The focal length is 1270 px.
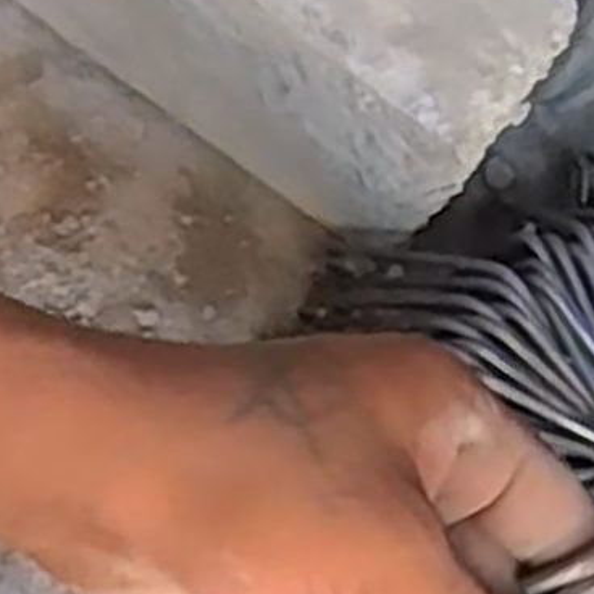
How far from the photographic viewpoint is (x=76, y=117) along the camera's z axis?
62.0 cm

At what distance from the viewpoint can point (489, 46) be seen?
430 millimetres

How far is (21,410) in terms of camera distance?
0.230 metres

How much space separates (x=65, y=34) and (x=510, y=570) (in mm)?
423

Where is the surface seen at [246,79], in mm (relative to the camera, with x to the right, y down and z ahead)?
(-20, -87, 503)

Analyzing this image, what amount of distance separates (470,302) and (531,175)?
17.5cm

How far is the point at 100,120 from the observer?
620mm

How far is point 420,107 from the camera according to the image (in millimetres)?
430

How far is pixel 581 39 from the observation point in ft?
1.855

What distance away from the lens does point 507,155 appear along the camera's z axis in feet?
2.055

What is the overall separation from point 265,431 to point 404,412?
3.3 cm

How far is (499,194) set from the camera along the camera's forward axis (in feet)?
2.047

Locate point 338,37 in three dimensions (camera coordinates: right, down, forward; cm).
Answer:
(1.4, -8.8, 42.6)

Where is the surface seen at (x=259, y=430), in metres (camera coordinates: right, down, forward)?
(-0.007, 0.024, 0.235)

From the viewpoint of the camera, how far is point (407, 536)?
235 mm
